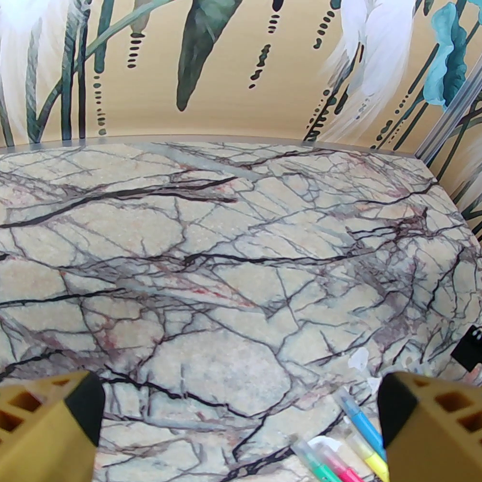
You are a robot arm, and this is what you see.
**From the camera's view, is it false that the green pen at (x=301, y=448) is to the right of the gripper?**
No

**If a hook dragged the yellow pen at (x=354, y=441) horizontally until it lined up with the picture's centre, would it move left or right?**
Left

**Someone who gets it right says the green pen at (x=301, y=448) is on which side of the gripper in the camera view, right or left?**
Right

